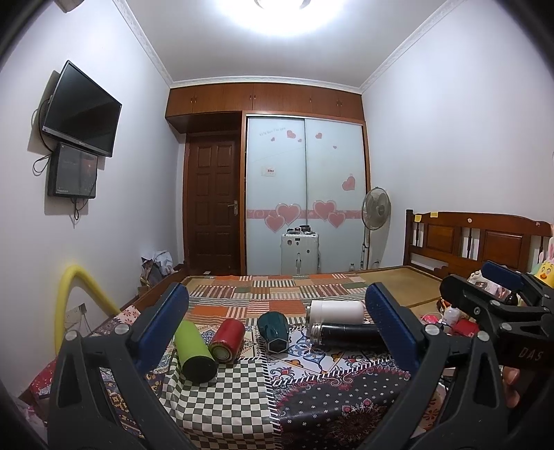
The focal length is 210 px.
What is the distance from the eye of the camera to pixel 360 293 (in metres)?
1.19

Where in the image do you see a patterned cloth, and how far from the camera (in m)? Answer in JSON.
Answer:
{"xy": [239, 391], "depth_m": 0.274}

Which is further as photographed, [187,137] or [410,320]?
[187,137]

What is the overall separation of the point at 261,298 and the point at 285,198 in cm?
143.5

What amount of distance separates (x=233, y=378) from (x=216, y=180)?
2.85 metres

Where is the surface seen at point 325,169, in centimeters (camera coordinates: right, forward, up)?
(57.4, 241.1, 63.7)

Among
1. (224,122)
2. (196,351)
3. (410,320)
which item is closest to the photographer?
(410,320)

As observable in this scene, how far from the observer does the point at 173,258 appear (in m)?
2.68

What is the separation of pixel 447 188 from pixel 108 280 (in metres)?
2.64

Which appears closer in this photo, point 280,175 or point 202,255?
point 280,175

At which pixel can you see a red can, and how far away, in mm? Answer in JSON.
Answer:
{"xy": [227, 336], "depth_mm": 381}

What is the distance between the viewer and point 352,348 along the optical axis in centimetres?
39.5

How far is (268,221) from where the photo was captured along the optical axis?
239.8cm

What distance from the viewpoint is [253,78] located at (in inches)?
86.98

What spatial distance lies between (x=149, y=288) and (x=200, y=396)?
6.008 ft

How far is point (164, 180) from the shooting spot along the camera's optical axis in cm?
238.8

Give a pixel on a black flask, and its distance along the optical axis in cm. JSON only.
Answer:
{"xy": [346, 335], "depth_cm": 38.1}

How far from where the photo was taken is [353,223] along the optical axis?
2.46m

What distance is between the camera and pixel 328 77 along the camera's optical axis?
2.17 metres

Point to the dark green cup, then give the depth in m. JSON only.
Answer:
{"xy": [274, 331], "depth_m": 0.408}

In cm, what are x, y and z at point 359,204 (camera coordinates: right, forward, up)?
(100.1, 246.1, 23.4)
